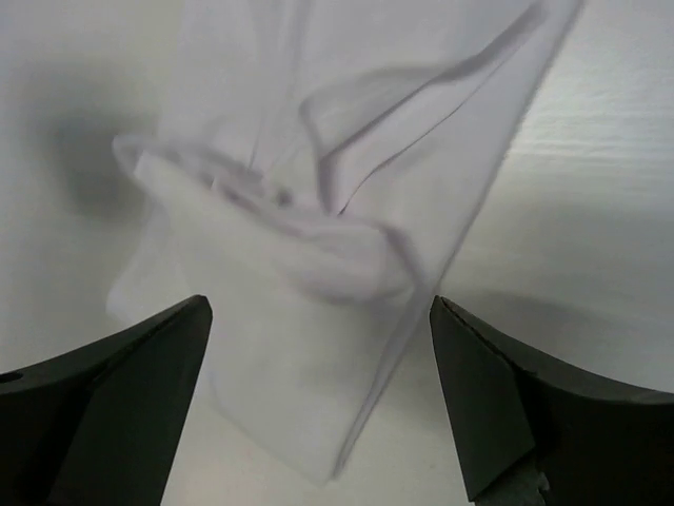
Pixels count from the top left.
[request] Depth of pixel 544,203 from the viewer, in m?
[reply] ~0.191 meters
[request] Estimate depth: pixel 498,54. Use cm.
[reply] ~18.9 centimeters
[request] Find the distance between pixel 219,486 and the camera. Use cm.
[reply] ~33.7 centimeters
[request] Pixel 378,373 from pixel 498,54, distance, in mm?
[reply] ~181 millimeters
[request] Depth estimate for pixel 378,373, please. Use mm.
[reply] ~249 millimeters
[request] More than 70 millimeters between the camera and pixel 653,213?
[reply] yes
